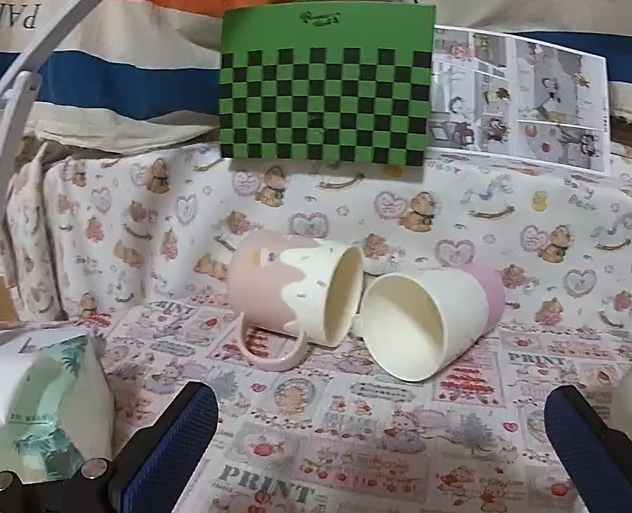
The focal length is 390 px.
> is the comic sheet at (x=519, y=98) nearer to camera compared to the green checkered board at (x=327, y=92)
no
> For the spot at (x=606, y=291) and the patterned cloth at (x=381, y=484), which is farther from the camera?
the spot at (x=606, y=291)
> What's the range from the camera to the pink-and-cream mug at (x=292, y=300)? Roughly is fine.
28cm
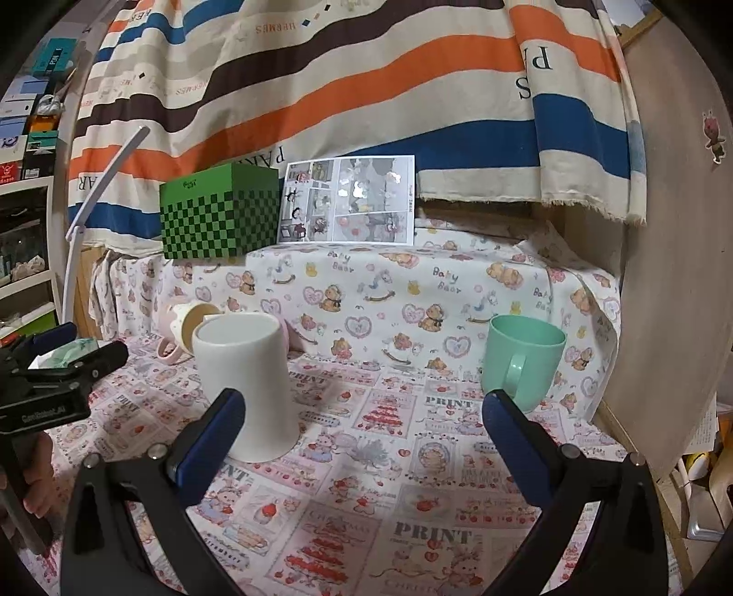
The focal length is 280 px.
> is the spot at (x=502, y=267) nearer to camera compared to the green mug at (x=522, y=366)
no
> For the spot at (x=487, y=144) and the spot at (x=369, y=535), which is farther from the camera?
the spot at (x=487, y=144)
> What's the range from the camera to the spot at (x=268, y=199)? Roughly is fine.
41cm
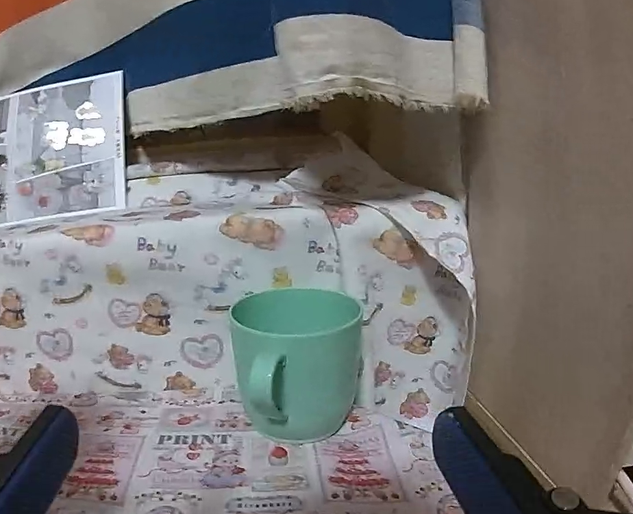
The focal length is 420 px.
> is the green mug at (x=293, y=366) nearer to camera compared to the spot at (x=34, y=510)
no
> For the spot at (x=583, y=267) and the spot at (x=224, y=382), which is farther from the camera?
the spot at (x=224, y=382)
> What's the range from the camera to the spot at (x=474, y=364)? Roughly is fine.
33cm
